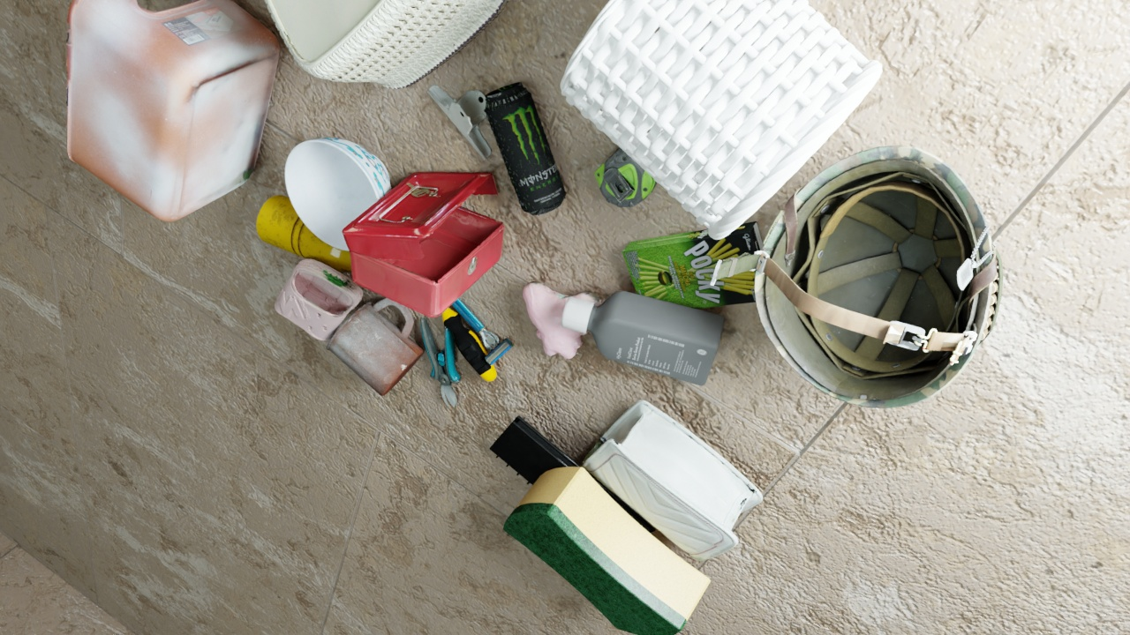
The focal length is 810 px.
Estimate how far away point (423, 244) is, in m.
0.88
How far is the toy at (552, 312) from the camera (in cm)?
98.0
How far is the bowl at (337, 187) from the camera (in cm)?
100.6
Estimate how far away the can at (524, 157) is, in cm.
87.6
